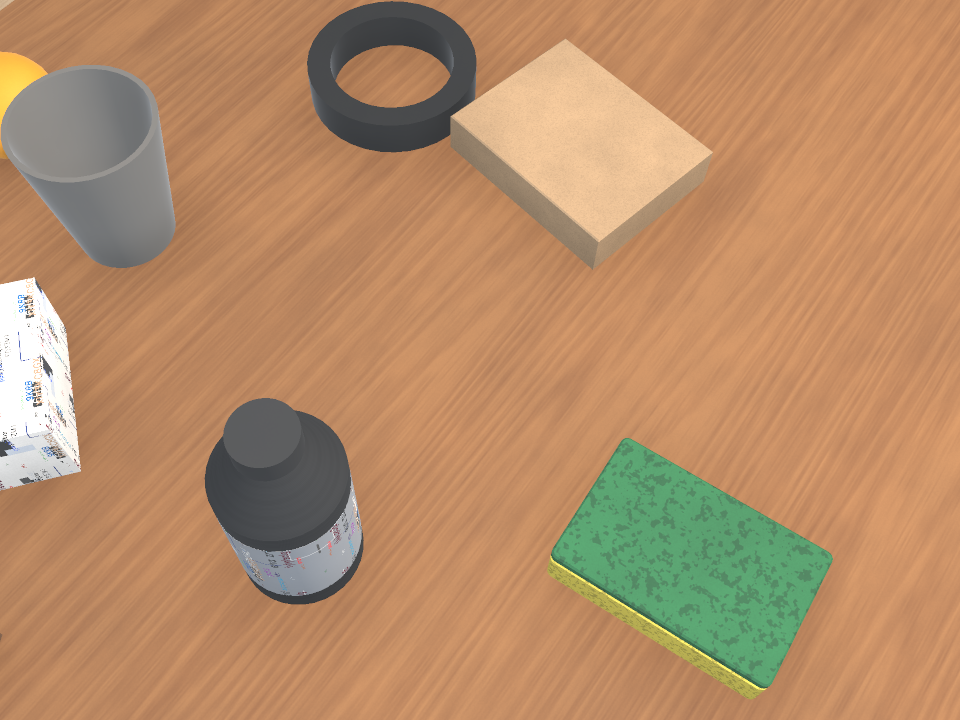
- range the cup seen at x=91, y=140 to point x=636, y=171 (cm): 31
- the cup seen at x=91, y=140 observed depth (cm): 59
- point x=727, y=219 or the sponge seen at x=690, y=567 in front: sponge seen at x=690, y=567
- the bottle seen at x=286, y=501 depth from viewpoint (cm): 42
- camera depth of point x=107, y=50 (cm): 68
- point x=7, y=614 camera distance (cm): 50
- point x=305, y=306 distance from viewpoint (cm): 59
